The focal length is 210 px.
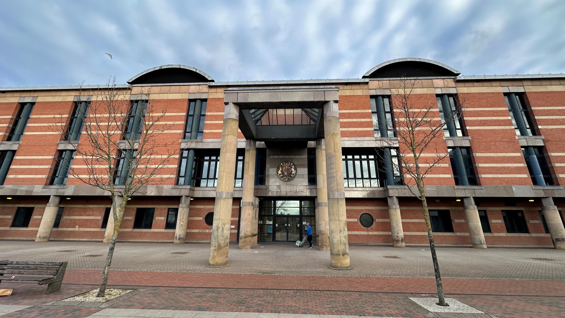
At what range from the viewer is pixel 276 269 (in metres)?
9.34

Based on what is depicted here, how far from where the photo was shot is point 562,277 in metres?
8.30

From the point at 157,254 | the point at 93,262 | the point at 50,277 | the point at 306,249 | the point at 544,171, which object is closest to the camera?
the point at 50,277

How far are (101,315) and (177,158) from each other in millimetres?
16890

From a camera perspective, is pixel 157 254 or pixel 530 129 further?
pixel 530 129

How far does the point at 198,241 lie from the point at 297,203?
9710 millimetres

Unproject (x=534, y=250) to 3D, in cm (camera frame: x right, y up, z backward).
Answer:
(1878, -681, -1587)

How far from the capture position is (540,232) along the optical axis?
58.4 ft

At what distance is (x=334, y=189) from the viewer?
1037 cm

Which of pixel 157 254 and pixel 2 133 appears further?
pixel 2 133

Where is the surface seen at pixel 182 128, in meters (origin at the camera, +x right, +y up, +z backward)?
(-9.97, 3.08, -21.22)

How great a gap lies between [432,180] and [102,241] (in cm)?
2968

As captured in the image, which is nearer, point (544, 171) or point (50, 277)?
point (50, 277)

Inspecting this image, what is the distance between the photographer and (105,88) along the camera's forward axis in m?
21.7

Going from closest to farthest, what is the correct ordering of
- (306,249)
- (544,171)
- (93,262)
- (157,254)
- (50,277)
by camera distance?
(50,277), (93,262), (157,254), (306,249), (544,171)

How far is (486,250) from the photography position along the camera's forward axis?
15.5m

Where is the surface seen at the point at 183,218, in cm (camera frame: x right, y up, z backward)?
(-862, -523, -1861)

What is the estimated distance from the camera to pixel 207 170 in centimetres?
2114

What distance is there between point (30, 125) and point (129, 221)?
15148 millimetres

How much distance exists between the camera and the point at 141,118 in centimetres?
1003

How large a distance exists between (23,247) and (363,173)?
2702 cm

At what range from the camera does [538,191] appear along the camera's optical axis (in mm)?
17109

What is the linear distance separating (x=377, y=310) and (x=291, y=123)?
15.1 m
